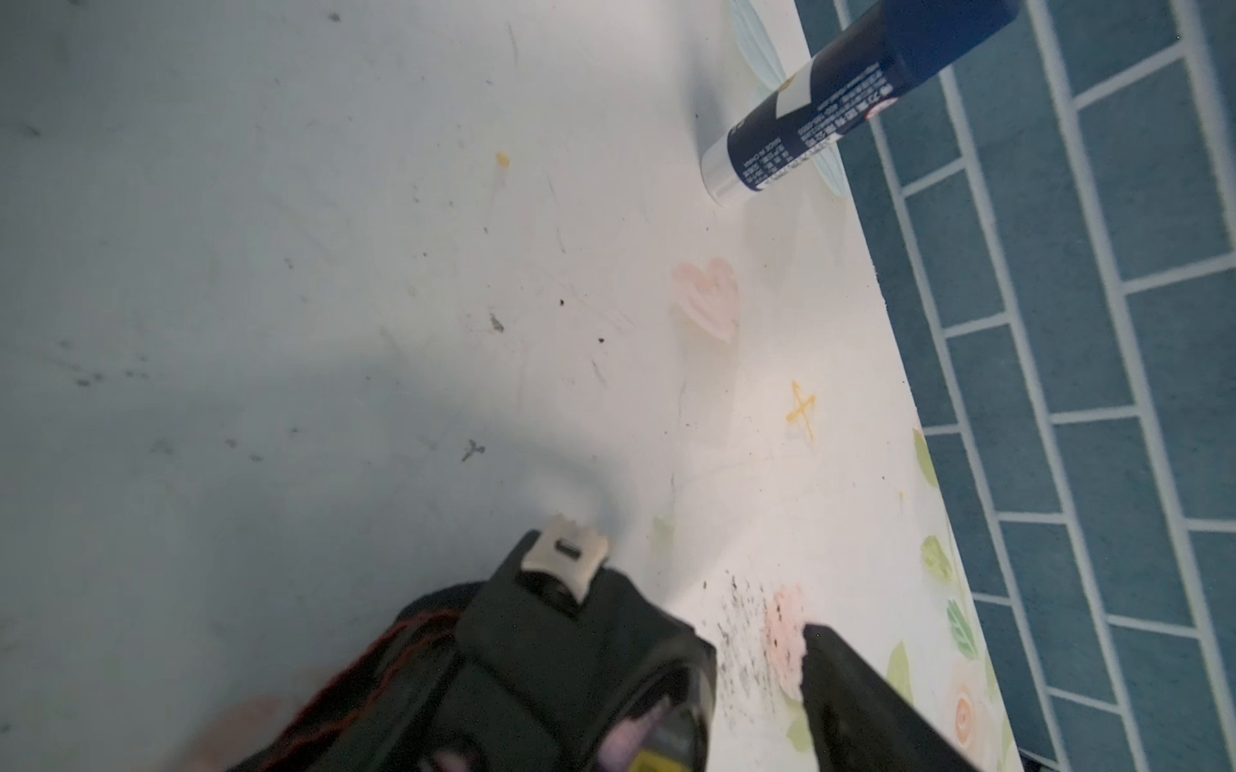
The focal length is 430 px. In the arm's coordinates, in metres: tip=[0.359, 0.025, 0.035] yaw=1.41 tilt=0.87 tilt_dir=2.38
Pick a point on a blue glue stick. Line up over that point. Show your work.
Blue glue stick: pixel (908, 38)
Spot straight below the gripper: (627, 648)
Error right in the picture ≈ 0.062 m
Error up in the picture ≈ 0.149 m
Picture right, in the arm's axes = (cos(yaw), sin(yaw)) = (cos(1.41), sin(1.41)) = (0.160, 0.987)
Picture up, in the arm's axes = (-sin(yaw), cos(yaw)) = (-0.987, 0.160)
Move = error right × picture right + error up × picture up = 0.062 × (0.160, 0.987) + 0.149 × (-0.987, 0.160) = (-0.137, 0.085) m
Target = tip + move = (0.359, 0.025) + (-0.137, 0.085) = (0.222, 0.110) m
Length of the move = √((-0.137)² + 0.085²) = 0.161 m
Already lined up (within 0.02 m)? 0.161 ≥ 0.02, so no
